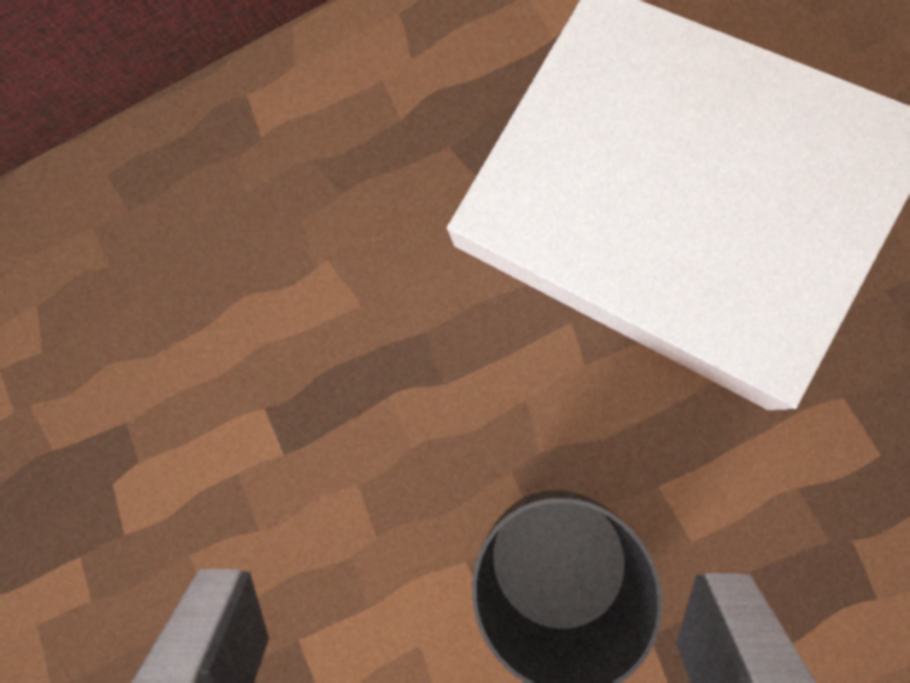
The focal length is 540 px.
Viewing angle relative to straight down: 12 degrees
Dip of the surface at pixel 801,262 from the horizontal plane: 0 degrees
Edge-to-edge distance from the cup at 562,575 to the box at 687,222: 2.8 inches
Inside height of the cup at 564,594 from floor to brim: 2.0 inches
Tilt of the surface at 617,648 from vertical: 2 degrees
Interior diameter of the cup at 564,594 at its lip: 2.5 inches
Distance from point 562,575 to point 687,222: 6.4 inches
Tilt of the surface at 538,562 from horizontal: 0 degrees
